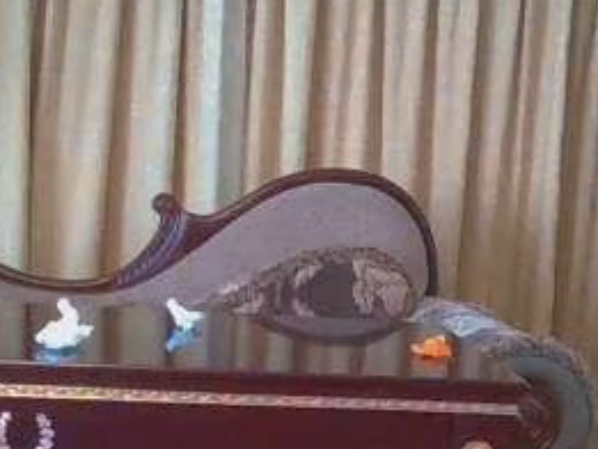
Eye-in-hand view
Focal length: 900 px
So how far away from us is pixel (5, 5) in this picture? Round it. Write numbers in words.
Three hundred nine centimetres.
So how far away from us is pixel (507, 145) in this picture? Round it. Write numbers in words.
Three hundred thirty-four centimetres.
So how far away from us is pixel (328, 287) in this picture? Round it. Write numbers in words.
Two hundred forty-one centimetres.
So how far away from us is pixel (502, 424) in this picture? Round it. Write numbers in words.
One hundred seven centimetres.
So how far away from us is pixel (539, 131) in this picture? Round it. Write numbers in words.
Three hundred thirty-one centimetres.
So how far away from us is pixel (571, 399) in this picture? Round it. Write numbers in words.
One hundred eighty-six centimetres.
